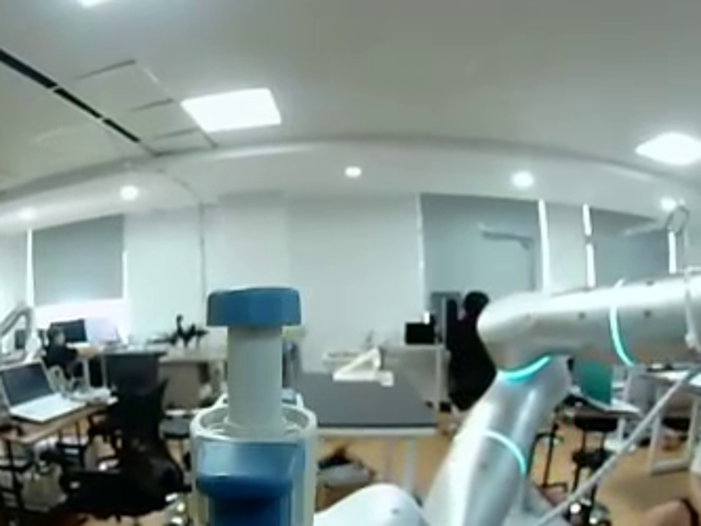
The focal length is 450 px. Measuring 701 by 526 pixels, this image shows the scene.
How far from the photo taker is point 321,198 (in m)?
5.326

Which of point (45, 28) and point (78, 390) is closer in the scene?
point (45, 28)

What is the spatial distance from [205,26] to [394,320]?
12.986 feet

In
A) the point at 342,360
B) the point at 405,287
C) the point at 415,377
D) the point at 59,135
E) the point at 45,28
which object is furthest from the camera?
the point at 405,287

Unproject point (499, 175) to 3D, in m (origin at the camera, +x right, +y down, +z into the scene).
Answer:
(1.577, -0.967, 4.486)

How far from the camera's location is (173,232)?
520.2cm

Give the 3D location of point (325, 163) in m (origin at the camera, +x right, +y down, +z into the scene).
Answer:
(-0.204, -0.946, 4.157)

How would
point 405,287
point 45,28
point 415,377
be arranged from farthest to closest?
1. point 405,287
2. point 415,377
3. point 45,28

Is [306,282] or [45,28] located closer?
[45,28]

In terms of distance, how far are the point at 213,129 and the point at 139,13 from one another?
1564mm

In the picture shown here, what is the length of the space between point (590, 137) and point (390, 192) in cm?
257.5

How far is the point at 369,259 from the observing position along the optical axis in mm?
5282

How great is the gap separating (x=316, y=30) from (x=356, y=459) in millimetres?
2393

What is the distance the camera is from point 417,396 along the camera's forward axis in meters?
2.161

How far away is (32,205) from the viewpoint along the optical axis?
3.869 metres

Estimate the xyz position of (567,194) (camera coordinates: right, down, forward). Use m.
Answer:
(2.654, -0.960, 5.002)

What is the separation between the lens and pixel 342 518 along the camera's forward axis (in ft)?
1.123

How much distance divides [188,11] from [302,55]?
752mm

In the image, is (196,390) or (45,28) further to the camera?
(196,390)

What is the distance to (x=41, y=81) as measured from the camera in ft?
6.496

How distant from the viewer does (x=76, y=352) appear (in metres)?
4.319

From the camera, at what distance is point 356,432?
1.655m

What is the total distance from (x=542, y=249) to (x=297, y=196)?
10.278 feet
